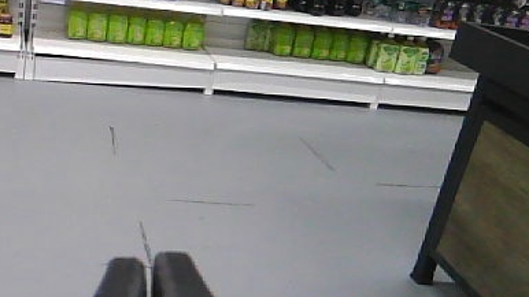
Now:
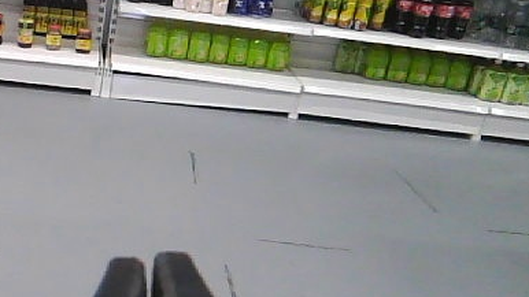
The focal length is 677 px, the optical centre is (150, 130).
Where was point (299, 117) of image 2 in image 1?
[214, 92]
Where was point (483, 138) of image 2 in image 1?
[379, 106]
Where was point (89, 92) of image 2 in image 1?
[13, 75]
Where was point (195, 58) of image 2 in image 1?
[114, 39]
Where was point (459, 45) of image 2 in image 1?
[356, 22]
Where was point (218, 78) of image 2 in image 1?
[137, 58]
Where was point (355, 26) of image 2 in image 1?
[261, 6]
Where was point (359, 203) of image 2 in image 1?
[265, 165]
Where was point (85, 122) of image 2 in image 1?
[8, 103]
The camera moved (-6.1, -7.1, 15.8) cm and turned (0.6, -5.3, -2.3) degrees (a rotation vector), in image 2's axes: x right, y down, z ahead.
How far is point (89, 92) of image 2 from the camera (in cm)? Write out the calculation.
Match in image 1: (13, 75)
Lens distortion: small
With the camera's turn undone = (13, 75) rotated by (-0.6, 5.3, 2.3) degrees = (79, 79)
Disparity in y = 79 - 92 = -13 px
Pixels from centre = 79 - 130 = -51 px
Depth = (focal length * move down - pixels from centre * move ahead) / disparity = (677 * (-7.1) - (-51) * 15.8) / (-13) = (-4806.7 - (-805.8)) / (-13) = -4000.9 / (-13) = 307.8 cm
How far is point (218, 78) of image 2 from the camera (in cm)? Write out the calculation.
Match in image 1: (137, 58)
Lens distortion: small
With the camera's turn undone = (137, 58) rotated by (-0.6, 5.3, 2.3) degrees = (202, 66)
Disparity in x = 202 - 218 = -16 px
Pixels from centre = 202 - 150 = 52 px
Depth = (focal length * move right - pixels from centre * move ahead) / disparity = (677 * (-6.1) - 52 * 15.8) / (-16) = (-4129.7 - 821.6) / (-16) = -4951.3 / (-16) = 309.5 cm
